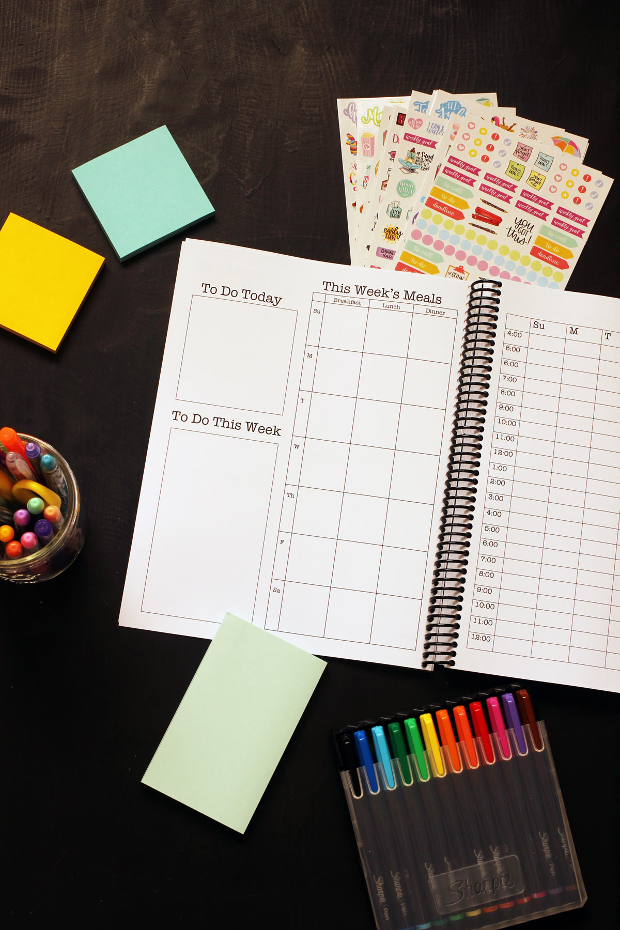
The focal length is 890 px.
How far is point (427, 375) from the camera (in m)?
0.670
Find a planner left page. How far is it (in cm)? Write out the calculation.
Pixel: (295, 452)
Edge pixels: (276, 631), (321, 262)
Size in pixels = √((321 - 276)² + (631 - 262)²) = 372 px
Real size ≈ 27.5 cm
Distance = focal length · real size / size in pixels = 890 · 27.5 / 372 = 65.8 cm
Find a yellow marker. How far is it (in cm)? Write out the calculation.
Pixel: (431, 741)
Edge pixels: (423, 713), (440, 774)
Size in pixels = √((440 - 423)² + (774 - 713)²) = 63 px
Real size ≈ 4.5 cm
Distance = focal length · real size / size in pixels = 890 · 4.5 / 63 = 63.6 cm
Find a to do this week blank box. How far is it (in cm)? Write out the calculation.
Pixel: (209, 525)
Edge pixels: (190, 618), (228, 436)
Size in pixels = √((228 - 190)² + (618 - 436)²) = 186 px
Real size ≈ 13.7 cm
Distance = focal length · real size / size in pixels = 890 · 13.7 / 186 = 65.6 cm
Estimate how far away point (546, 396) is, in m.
0.675
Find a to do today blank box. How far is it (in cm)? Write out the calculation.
Pixel: (235, 353)
Edge pixels: (184, 348), (290, 362)
Size in pixels = √((290 - 184)² + (362 - 348)²) = 107 px
Real size ≈ 8.0 cm
Distance = focal length · real size / size in pixels = 890 · 8.0 / 107 = 66.5 cm
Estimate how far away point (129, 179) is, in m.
0.667
